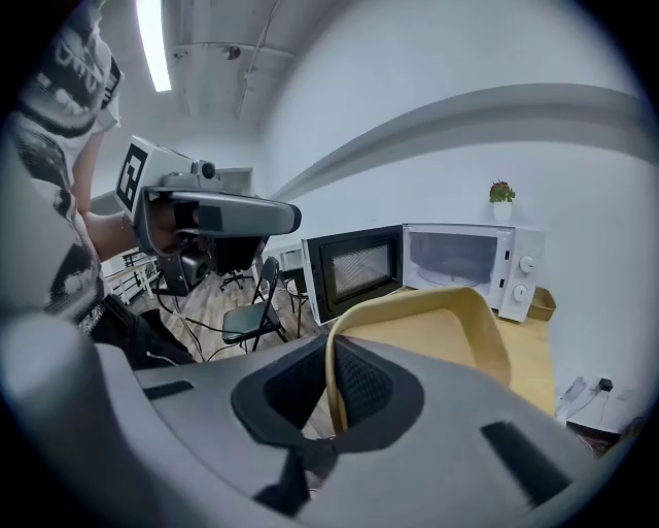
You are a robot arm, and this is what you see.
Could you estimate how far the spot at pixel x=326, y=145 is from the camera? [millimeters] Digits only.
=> 1016
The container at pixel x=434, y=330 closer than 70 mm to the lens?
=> no
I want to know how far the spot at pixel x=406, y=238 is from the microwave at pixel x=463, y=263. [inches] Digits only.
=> 13.4
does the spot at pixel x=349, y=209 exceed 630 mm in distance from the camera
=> yes
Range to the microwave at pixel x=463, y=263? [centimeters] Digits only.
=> 56.9
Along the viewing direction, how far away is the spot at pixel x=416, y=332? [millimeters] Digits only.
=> 133
